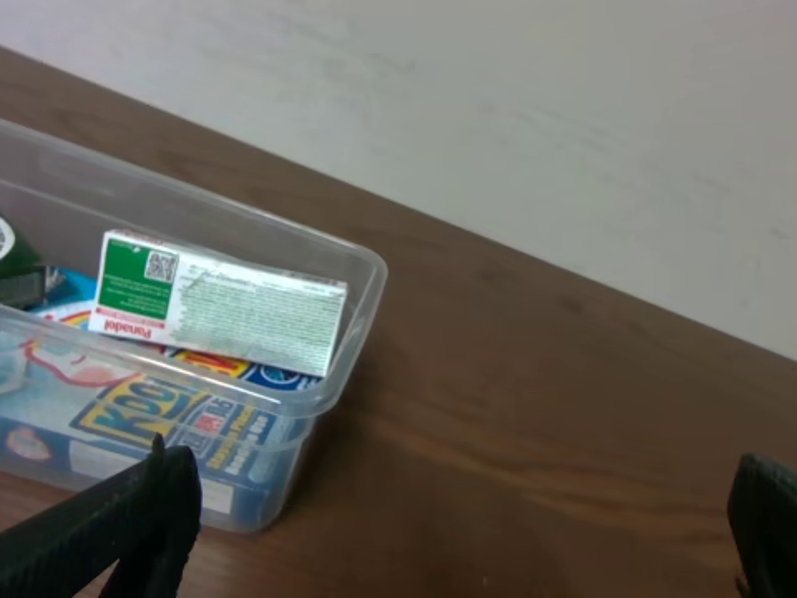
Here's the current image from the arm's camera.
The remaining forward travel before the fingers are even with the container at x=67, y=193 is 208mm.
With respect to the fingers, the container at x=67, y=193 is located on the left.
